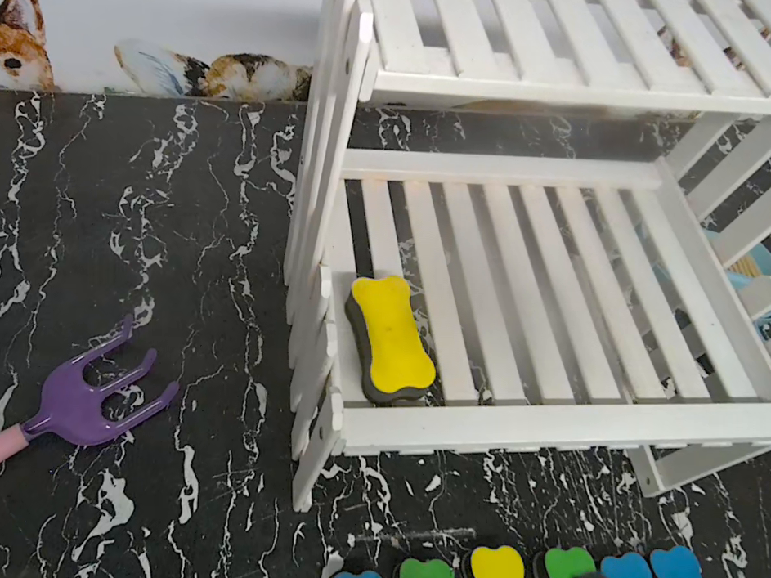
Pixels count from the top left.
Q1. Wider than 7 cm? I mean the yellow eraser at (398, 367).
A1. No

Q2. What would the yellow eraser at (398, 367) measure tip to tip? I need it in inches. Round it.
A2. 3 in

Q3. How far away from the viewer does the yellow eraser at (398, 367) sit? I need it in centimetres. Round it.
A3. 30 cm

